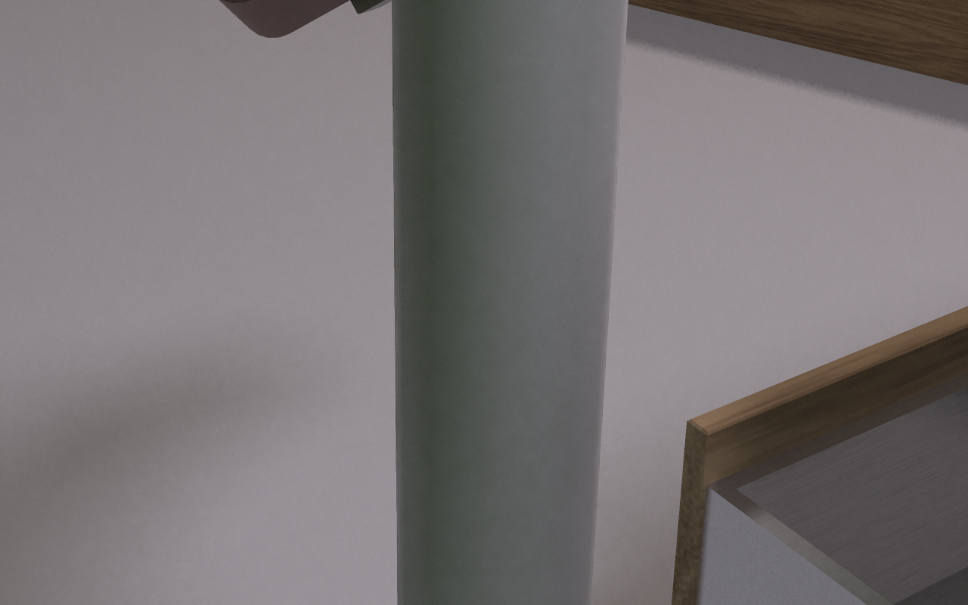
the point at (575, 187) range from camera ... 17.0 inches.
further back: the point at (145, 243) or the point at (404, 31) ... The point at (145, 243).
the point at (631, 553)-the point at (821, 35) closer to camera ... The point at (631, 553).
